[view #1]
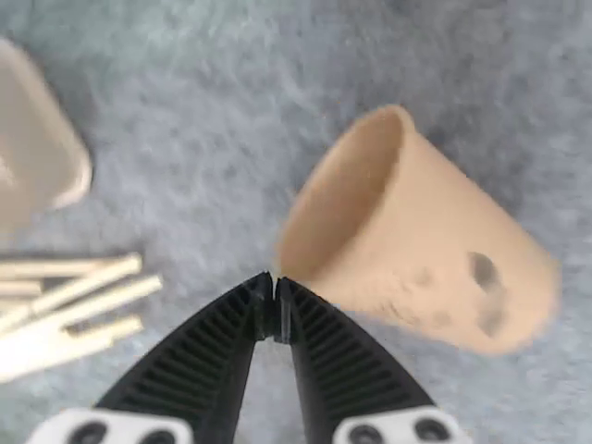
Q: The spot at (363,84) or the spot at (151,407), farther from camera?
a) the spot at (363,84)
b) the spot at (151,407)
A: a)
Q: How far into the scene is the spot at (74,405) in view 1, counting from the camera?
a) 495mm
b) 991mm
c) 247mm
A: c)
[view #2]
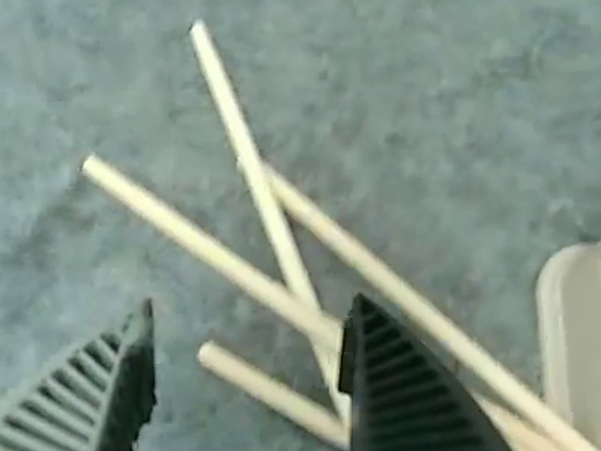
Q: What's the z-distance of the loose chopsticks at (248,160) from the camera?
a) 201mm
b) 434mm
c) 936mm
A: a)
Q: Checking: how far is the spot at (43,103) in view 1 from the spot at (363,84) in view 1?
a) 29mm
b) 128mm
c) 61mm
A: b)
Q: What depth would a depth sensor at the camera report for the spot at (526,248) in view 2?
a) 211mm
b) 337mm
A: a)
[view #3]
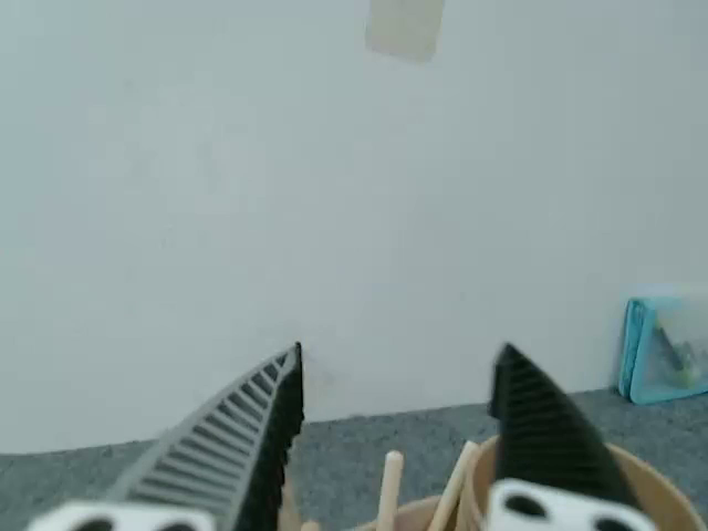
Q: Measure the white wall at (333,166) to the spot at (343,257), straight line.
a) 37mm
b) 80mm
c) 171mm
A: b)
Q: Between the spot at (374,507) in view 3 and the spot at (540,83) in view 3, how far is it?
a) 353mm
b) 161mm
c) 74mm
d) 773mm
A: a)
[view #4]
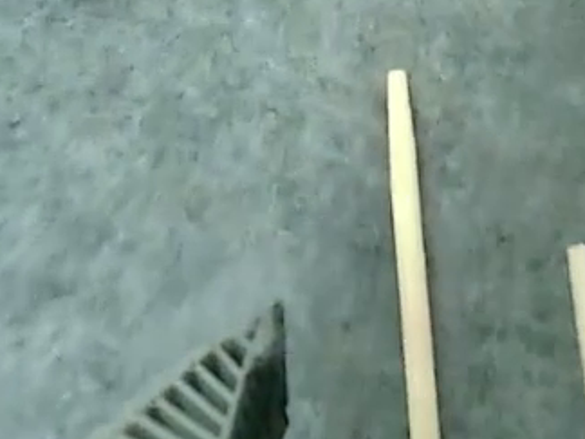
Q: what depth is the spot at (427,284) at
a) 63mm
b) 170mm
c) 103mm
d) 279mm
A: b)
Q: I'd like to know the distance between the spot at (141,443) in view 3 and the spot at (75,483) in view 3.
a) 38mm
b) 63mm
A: b)
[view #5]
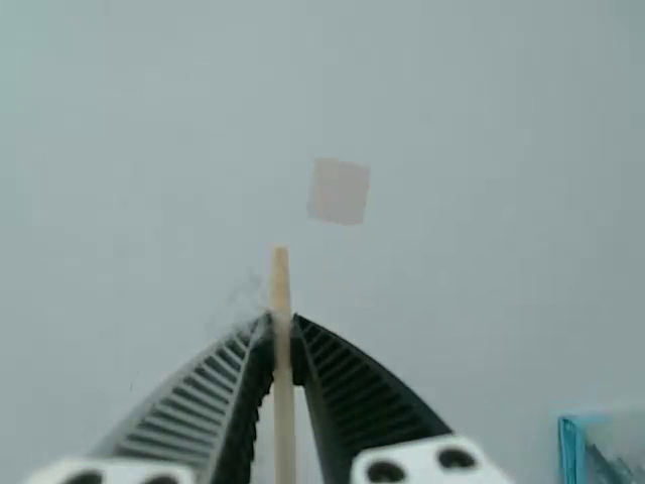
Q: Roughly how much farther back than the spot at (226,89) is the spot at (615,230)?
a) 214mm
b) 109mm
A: b)
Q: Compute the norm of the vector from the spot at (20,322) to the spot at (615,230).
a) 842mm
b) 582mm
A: b)
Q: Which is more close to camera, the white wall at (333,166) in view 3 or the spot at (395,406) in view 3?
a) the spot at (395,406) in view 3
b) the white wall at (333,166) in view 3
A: b)
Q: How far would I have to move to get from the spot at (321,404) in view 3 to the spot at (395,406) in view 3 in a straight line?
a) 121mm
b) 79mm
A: b)
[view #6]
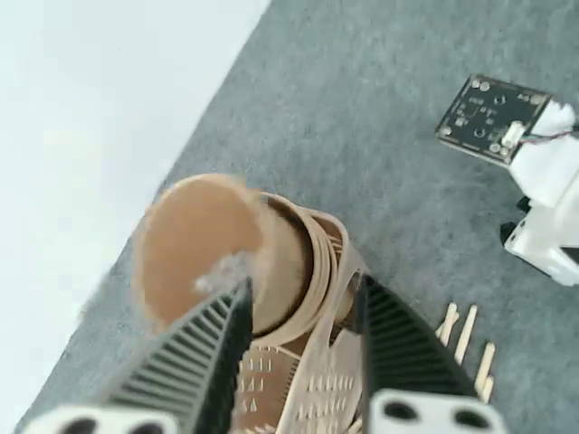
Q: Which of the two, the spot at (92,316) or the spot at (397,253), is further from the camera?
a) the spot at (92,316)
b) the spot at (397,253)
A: a)
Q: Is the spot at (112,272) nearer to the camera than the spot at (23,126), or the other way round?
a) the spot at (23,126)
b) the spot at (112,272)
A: a)
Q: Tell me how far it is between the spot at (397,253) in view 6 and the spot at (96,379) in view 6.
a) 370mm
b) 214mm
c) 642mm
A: a)
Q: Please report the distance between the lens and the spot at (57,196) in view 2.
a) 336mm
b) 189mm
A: b)
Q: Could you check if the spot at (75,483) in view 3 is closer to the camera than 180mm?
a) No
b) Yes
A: a)
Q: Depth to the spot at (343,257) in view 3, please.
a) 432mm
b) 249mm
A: a)
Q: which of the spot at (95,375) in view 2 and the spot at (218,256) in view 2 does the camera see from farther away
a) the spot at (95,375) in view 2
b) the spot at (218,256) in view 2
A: b)
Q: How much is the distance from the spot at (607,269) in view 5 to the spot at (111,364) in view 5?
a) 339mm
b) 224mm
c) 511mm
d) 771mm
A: c)
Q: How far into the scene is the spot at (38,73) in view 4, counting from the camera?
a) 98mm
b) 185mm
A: b)
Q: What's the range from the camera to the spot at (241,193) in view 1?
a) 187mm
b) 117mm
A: a)
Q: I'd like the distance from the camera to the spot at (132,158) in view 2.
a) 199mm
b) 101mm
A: a)
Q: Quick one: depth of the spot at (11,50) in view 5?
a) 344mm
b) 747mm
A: a)
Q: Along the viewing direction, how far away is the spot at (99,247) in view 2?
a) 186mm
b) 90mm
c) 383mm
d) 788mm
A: a)
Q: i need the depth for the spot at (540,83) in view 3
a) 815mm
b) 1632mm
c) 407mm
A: c)
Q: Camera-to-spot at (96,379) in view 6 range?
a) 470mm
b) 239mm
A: a)
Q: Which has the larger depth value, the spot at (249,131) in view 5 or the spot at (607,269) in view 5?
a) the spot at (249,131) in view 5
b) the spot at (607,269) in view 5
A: b)
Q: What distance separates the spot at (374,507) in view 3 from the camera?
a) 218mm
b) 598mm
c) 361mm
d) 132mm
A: c)
